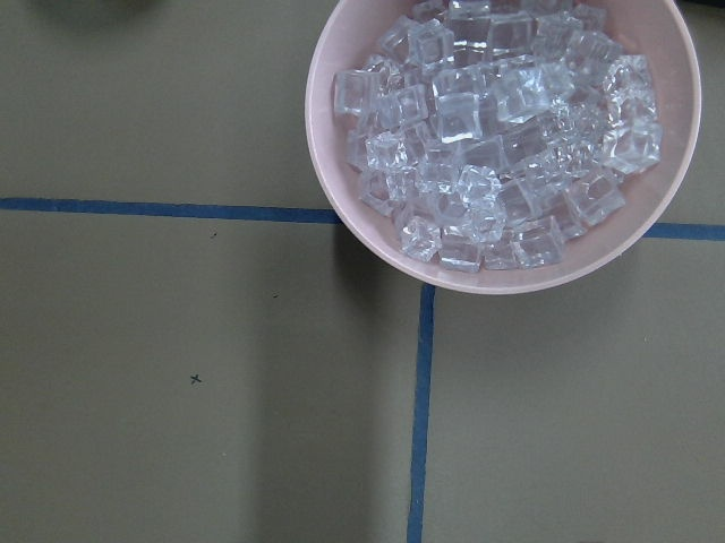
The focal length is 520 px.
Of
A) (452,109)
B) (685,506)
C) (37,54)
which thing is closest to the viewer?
(452,109)

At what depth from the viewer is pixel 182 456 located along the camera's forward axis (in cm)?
38.7

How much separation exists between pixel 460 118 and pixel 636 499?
278 millimetres

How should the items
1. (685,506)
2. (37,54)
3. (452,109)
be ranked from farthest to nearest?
(37,54) > (685,506) > (452,109)

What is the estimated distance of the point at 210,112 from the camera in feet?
1.293

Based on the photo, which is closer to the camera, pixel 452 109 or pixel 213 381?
pixel 452 109

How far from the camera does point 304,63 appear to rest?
387 mm

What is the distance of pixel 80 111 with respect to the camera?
15.99 inches

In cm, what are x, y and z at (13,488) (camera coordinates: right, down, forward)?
(-27.1, 16.9, 40.2)

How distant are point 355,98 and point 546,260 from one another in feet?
0.489

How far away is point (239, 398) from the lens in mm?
384

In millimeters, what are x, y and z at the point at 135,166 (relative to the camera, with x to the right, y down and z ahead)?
(-174, -79, 400)

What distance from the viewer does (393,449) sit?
1.213ft

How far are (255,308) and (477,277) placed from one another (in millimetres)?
170

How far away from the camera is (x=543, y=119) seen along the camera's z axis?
0.302 m

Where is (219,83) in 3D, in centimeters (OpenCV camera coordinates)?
(-10.9, -14.1, 39.4)

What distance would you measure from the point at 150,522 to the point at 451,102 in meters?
0.364

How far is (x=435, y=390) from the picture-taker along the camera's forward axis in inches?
14.48

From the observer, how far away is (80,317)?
0.401 m

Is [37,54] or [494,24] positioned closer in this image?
[494,24]

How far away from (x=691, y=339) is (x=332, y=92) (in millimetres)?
285

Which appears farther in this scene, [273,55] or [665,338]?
[273,55]

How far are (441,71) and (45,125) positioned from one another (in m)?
0.311
